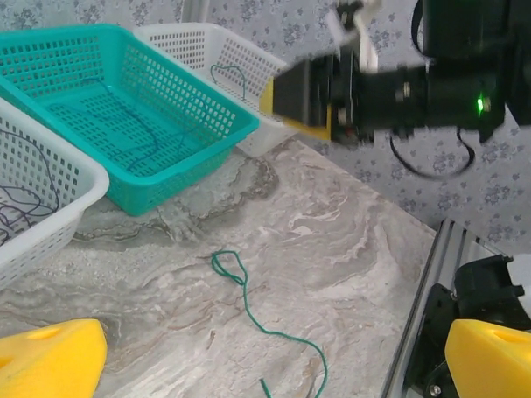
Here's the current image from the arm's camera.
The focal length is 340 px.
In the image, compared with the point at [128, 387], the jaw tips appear higher.
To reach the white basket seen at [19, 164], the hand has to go left.
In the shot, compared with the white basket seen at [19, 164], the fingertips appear lower.
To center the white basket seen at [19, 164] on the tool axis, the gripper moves 302 mm to the left and 52 mm down.
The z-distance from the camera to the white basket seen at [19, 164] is 403 mm.
